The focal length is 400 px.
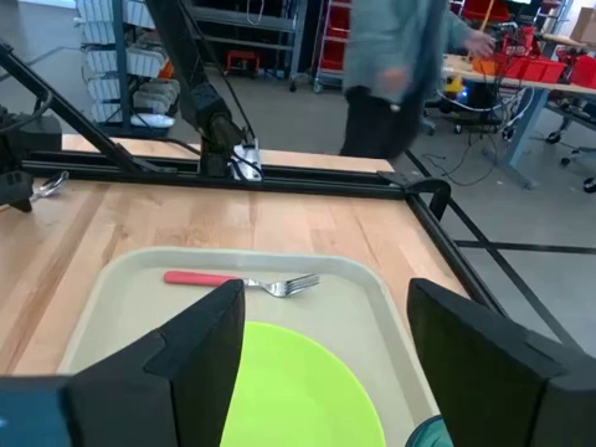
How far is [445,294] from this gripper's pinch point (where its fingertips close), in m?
0.03

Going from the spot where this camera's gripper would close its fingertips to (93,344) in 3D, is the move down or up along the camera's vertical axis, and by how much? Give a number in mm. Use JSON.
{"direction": "down", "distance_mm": 103}

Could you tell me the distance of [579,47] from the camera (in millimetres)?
2791

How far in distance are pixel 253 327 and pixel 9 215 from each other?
410 mm

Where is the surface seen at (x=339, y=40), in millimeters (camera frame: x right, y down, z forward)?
(417, -1854, 4060)

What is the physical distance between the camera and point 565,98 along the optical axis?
343.7cm

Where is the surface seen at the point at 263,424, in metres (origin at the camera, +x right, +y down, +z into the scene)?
(-0.031, 0.179, 0.355)

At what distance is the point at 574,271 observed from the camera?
86.26 inches

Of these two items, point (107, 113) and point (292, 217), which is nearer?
point (292, 217)

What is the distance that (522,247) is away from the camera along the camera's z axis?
2.31 metres

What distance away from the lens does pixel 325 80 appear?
14.311ft

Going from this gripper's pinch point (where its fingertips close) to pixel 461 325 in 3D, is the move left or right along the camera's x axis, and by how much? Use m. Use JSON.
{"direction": "right", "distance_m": 0.025}

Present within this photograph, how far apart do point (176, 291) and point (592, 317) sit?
6.886 ft

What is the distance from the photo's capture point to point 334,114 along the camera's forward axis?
12.599 ft

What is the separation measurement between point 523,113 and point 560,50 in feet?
1.70

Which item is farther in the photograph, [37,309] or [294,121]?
[294,121]

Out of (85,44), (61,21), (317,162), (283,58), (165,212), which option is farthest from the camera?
(61,21)

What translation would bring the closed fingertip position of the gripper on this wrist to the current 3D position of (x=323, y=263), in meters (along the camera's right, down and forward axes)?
(0.027, 0.036, 0.435)

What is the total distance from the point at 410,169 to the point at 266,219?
258.0 centimetres

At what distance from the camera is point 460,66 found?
2.62 m

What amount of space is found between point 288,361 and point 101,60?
104.31 inches

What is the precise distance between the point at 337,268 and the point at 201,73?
35.0 cm

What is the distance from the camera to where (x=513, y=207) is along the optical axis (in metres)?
2.73

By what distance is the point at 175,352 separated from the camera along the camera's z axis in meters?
0.06

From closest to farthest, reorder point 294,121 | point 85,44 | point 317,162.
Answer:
point 317,162, point 85,44, point 294,121

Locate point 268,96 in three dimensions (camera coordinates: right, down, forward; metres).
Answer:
(-0.302, -1.299, 4.083)

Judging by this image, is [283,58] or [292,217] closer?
[292,217]
